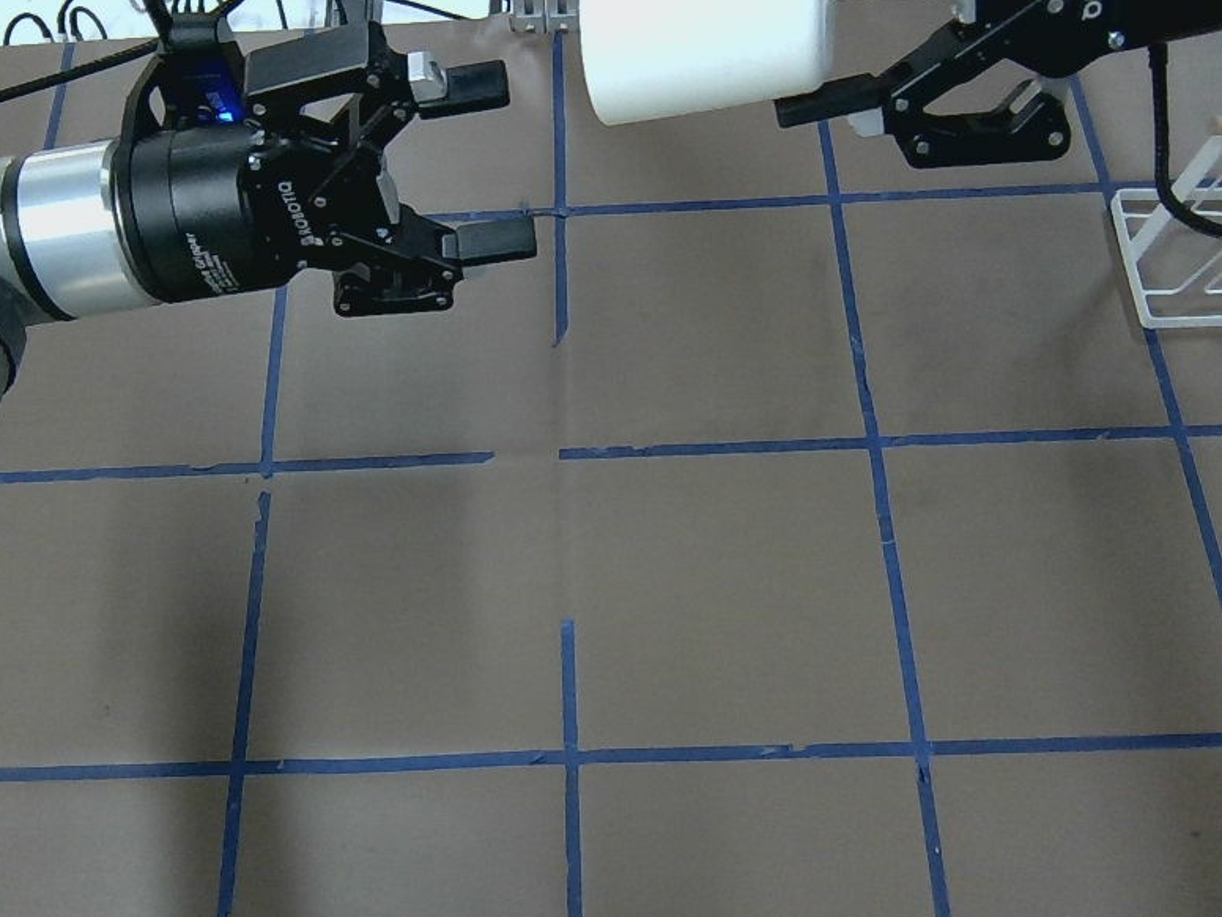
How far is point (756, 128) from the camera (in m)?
1.006
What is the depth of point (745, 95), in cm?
40.8
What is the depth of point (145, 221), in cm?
46.5
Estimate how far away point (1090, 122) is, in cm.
99.1
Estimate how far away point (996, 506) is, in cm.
84.4
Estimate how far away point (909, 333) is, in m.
0.912
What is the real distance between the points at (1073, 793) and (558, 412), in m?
0.467
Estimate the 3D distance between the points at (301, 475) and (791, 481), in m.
0.392
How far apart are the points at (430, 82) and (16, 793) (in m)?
0.626
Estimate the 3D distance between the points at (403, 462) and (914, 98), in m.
0.560
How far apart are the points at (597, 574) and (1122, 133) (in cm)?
62.8
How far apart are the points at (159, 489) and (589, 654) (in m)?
0.376
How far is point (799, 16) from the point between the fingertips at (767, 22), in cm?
2.1
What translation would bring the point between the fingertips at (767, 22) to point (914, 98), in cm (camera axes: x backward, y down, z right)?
0.1, 2.8, 5.4
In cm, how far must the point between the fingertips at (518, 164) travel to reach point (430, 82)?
6.3
